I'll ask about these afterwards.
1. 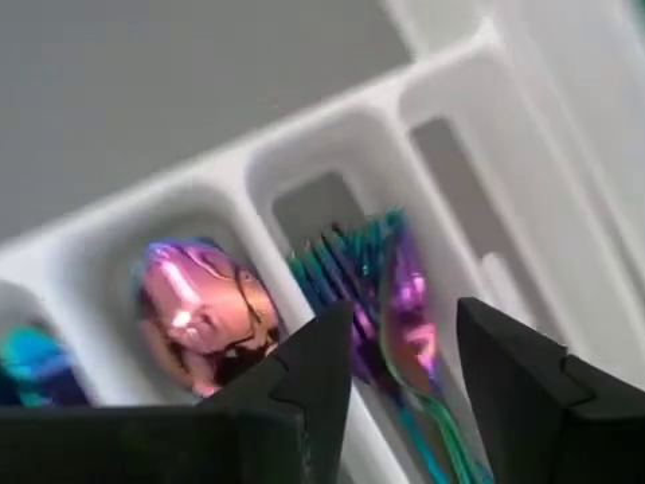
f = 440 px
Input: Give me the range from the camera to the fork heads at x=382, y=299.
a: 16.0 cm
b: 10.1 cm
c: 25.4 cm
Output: a
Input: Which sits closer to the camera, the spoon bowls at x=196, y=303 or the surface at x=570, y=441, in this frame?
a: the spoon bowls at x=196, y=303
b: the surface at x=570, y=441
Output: b
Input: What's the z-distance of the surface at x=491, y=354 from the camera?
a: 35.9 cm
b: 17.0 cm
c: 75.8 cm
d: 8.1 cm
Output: d
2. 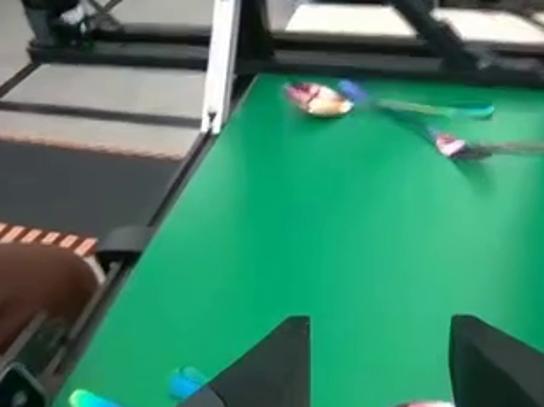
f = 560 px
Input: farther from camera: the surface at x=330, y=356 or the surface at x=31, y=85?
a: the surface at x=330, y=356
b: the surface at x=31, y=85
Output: b
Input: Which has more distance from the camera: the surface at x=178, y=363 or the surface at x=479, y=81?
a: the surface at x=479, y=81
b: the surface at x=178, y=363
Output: a
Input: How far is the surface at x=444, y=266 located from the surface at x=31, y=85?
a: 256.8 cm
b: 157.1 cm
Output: a
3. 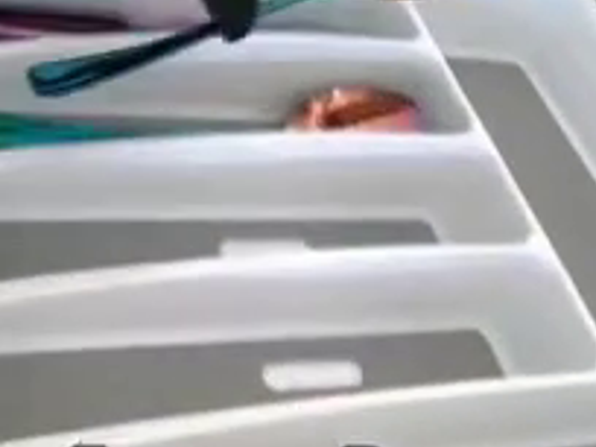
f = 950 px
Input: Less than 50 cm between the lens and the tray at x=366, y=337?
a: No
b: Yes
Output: b
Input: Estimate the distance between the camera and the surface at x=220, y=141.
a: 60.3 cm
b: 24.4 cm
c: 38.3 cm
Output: c
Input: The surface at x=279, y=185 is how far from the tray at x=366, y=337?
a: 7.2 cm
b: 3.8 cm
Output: a
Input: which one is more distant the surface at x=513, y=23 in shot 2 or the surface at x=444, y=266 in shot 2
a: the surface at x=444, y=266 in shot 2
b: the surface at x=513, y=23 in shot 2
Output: b
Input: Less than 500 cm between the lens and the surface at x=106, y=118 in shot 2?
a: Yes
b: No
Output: a
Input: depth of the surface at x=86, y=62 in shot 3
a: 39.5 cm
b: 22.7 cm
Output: a
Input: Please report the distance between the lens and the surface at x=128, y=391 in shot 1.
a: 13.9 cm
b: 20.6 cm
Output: a
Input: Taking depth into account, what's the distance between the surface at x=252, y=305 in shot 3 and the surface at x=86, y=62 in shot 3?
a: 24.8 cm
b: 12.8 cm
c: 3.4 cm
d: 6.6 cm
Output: b
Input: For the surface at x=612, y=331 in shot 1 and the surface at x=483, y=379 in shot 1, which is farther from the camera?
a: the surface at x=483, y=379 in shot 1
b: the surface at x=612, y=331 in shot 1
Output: b
